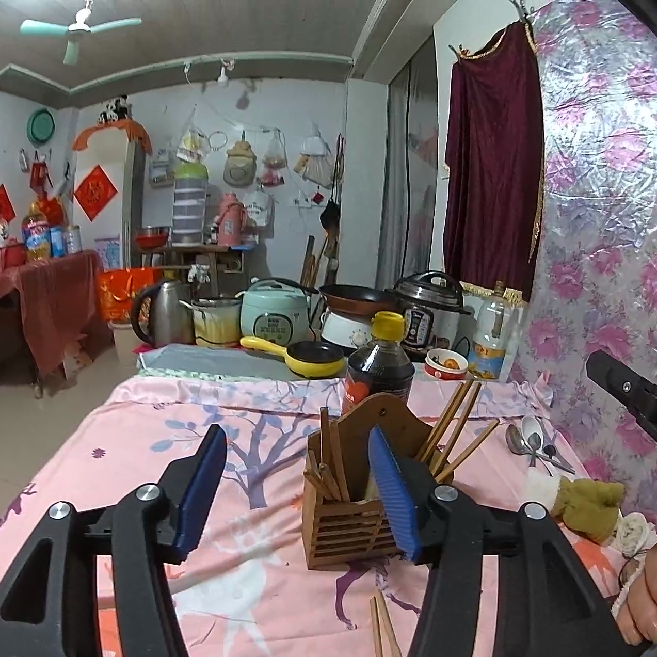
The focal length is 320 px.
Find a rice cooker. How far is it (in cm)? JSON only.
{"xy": [275, 306], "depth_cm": 93.0}
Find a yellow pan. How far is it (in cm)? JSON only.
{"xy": [307, 357], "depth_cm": 79.5}
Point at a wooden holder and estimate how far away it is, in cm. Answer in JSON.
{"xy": [338, 532], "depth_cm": 28.3}
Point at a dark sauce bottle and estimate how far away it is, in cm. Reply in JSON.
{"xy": [379, 366], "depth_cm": 32.1}
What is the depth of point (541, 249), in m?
0.590
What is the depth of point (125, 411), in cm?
55.6
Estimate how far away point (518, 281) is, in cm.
65.5
